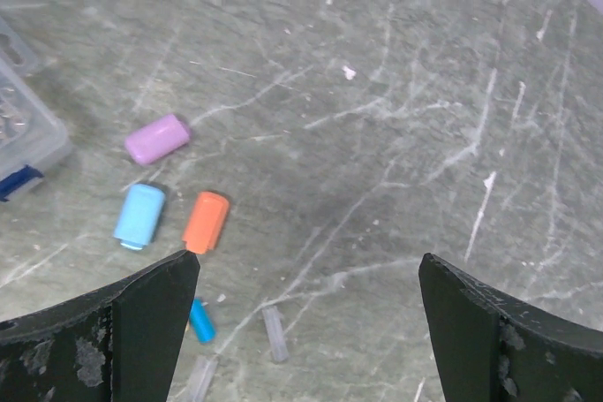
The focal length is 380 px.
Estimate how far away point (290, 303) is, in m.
0.303
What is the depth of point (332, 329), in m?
0.313
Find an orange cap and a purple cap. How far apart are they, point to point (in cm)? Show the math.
Orange cap: at (211, 205), depth ~ 27.5 cm
Purple cap: at (162, 136), depth ~ 26.7 cm
Difference across the image ~ 5.8 cm
Depth difference = 27.5 - 26.7 = 0.8 cm
Total distance = sqrt(difference across the image**2 + depth difference**2) = sqrt(5.8**2 + 0.8**2) = 5.9 cm
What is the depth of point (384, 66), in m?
0.356
